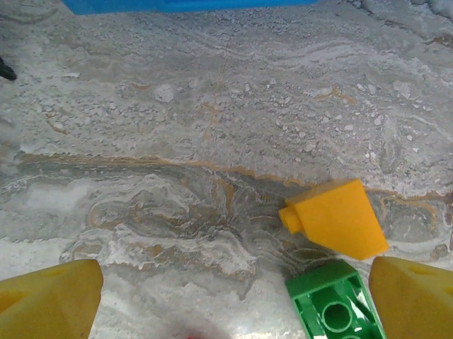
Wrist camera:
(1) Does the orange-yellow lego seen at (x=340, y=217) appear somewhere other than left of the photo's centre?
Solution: Yes
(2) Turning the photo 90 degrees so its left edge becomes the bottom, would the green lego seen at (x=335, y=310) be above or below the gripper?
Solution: Above
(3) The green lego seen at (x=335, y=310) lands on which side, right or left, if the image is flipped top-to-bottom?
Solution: Right
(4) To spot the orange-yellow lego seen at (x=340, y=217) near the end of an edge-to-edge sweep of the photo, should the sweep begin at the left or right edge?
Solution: Left
